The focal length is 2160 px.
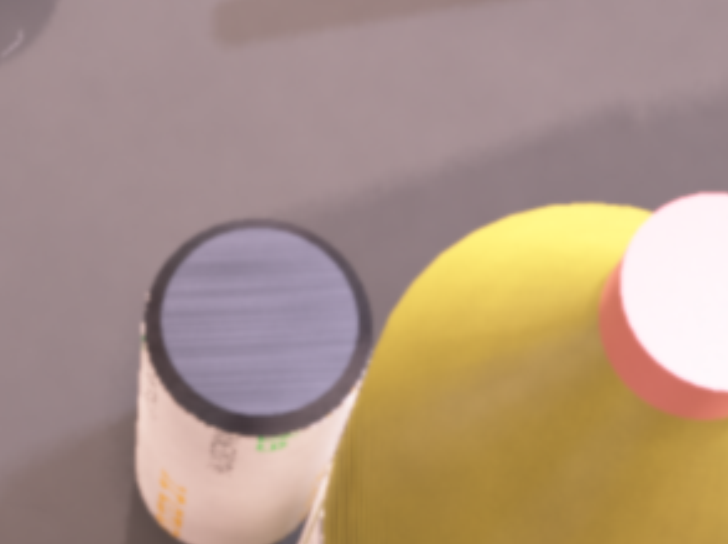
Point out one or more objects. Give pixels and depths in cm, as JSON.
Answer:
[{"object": "can", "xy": [247, 381], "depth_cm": 48.7}, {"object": "bottle", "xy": [560, 495], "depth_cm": 34.8}]

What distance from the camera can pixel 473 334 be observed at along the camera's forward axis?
363mm

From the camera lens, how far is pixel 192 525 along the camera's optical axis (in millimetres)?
581

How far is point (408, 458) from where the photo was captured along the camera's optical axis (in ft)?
1.219

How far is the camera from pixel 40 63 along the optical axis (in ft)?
2.142

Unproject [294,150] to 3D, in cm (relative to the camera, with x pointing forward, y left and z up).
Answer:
(65.3, 2.1, 3.7)

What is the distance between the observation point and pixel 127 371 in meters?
0.624

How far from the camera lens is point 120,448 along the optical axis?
0.616m

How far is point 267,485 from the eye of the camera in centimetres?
53.2

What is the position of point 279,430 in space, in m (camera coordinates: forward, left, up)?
(0.487, 0.019, -0.036)

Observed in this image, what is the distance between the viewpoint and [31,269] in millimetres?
631
